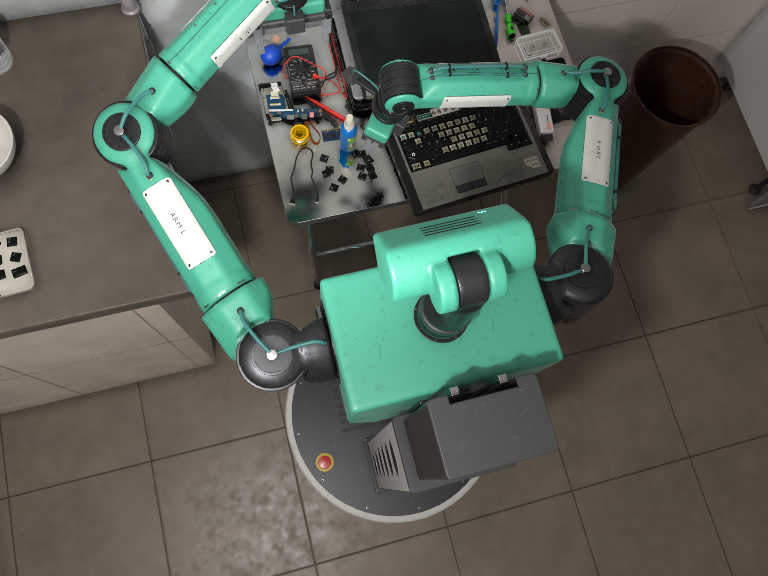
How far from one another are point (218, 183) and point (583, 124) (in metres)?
1.374

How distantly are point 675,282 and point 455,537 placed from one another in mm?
1116

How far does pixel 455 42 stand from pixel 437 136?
231mm

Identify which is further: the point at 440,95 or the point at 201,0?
the point at 201,0

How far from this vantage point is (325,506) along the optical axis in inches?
77.41

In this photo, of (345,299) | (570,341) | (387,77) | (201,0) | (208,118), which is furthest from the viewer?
(570,341)

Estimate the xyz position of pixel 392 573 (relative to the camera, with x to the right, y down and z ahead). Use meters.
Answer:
(0.025, 0.826, 1.931)

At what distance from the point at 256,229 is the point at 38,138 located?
935 millimetres

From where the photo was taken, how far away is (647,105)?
7.065 ft

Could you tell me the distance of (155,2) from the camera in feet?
4.620

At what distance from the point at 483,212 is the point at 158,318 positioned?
0.881m

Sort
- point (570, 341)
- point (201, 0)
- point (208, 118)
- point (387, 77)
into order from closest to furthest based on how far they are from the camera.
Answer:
point (387, 77) → point (201, 0) → point (208, 118) → point (570, 341)

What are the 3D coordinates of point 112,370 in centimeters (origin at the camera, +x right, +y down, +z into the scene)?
(-73.1, 22.2, 179.7)

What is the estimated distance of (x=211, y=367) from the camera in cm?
204.9

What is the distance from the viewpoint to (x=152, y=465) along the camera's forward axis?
1.958 m

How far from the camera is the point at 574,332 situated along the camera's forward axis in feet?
7.137

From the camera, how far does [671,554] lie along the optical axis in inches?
79.14

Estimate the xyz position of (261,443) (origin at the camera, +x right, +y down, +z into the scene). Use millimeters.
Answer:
(-367, 466, 2000)

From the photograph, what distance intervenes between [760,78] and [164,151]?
198.2 centimetres

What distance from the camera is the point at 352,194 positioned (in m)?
1.486

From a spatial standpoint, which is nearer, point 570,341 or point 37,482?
point 37,482

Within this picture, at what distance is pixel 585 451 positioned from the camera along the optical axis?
207.3 cm
